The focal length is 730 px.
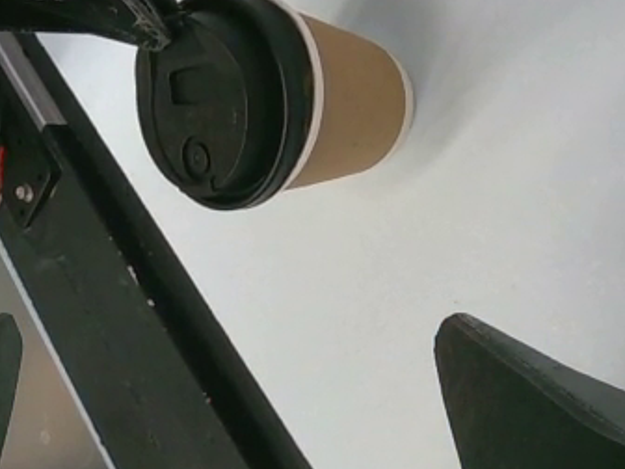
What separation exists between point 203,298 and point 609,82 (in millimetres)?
262

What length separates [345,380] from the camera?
0.393 m

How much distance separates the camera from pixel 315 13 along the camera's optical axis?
0.387 meters

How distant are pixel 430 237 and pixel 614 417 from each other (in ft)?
0.861

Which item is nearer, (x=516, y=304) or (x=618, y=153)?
(x=618, y=153)

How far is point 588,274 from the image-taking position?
31.2 cm

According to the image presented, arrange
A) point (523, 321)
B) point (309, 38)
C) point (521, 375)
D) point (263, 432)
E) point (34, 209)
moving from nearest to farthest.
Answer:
point (521, 375), point (309, 38), point (523, 321), point (263, 432), point (34, 209)

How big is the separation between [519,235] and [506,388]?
22.1cm

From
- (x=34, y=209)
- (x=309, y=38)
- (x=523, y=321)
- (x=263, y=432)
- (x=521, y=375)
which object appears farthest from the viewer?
(x=34, y=209)

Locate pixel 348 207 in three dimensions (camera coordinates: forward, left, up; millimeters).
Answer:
(383, -18, 14)

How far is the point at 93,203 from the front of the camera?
0.514 metres

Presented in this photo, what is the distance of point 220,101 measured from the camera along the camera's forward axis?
11.22 inches

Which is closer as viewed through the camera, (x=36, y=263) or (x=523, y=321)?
(x=523, y=321)

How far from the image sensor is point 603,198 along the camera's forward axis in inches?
12.07

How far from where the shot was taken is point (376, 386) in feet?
1.247

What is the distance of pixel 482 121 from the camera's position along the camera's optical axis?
336mm

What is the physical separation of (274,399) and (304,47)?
22.4 centimetres

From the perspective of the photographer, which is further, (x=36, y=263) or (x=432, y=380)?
(x=36, y=263)

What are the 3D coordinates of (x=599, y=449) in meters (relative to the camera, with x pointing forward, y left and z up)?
(0.088, -0.033, -0.025)

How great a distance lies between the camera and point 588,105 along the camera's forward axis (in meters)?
0.308

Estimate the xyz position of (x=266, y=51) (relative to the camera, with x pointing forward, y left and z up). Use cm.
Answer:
(27.3, 1.7, 6.8)

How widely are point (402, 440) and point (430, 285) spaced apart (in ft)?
0.267

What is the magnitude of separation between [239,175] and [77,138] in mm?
293
